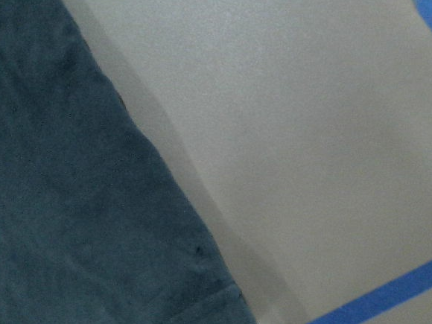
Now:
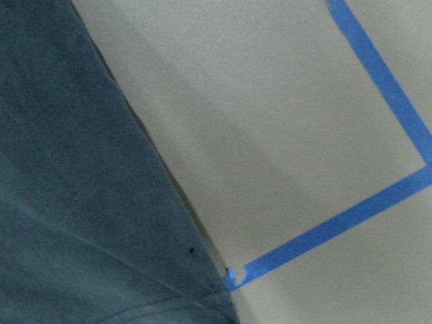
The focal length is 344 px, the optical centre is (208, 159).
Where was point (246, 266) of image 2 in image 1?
out of view
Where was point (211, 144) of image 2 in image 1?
[262, 165]
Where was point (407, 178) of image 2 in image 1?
out of view
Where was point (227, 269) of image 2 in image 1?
out of view
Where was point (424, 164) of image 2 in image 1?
out of view
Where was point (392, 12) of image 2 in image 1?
out of view
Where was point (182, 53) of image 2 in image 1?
[228, 55]
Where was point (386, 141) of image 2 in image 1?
out of view
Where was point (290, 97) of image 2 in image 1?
[365, 108]
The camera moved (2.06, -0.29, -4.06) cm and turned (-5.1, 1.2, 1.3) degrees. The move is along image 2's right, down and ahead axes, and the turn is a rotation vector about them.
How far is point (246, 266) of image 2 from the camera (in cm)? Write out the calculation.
In image 1: out of view, so can't triangulate
Depth ≈ 20.2 cm
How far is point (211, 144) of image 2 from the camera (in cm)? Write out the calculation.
In image 1: (262, 165)
Lens distortion: small
Without the rotation = (262, 165) rotated by (5.1, -1.2, -1.3) degrees = (255, 133)
Disparity in x = 255 − 211 = 44 px
Pixels from centre = 255 − 208 = 47 px
Depth = (focal length × move right − pixels from centre × move ahead) / disparity = (344 × 2.06 − 47 × (-4.06)) / 44 = (708.64 − (-190.82)) / 44 = 899.46 / 44 = 20.4 cm
